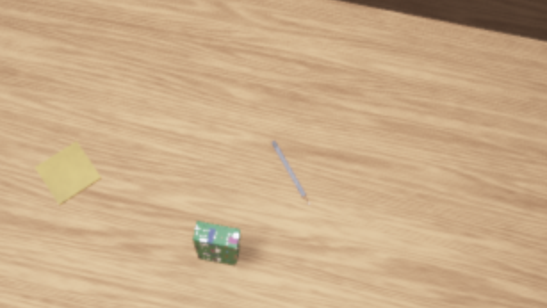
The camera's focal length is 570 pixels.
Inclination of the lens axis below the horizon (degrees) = 69
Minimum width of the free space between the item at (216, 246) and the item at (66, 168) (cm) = 19
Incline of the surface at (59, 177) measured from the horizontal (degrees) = 0
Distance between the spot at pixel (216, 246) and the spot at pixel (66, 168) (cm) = 30
